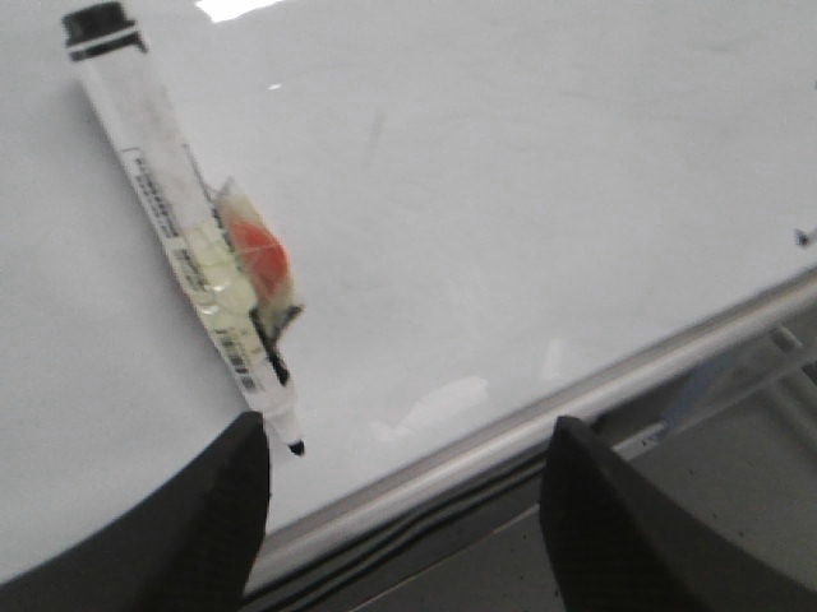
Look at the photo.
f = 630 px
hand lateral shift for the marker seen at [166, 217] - 62mm left
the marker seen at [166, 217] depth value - 166mm
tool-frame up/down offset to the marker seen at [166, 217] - 29mm up
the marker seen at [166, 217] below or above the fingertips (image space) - above
